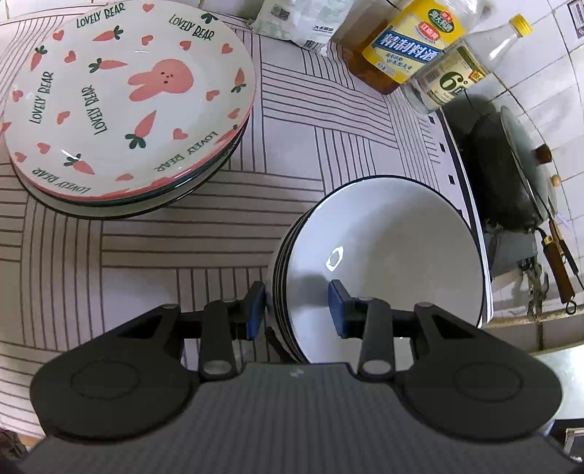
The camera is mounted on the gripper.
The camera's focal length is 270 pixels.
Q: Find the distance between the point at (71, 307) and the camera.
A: 13.5 centimetres
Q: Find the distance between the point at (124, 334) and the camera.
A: 7.1 centimetres
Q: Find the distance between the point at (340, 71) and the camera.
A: 31.2 centimetres
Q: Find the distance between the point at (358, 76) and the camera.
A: 32.6 centimetres
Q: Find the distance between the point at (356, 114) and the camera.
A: 30.0 centimetres
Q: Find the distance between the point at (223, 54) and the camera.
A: 18.9 centimetres
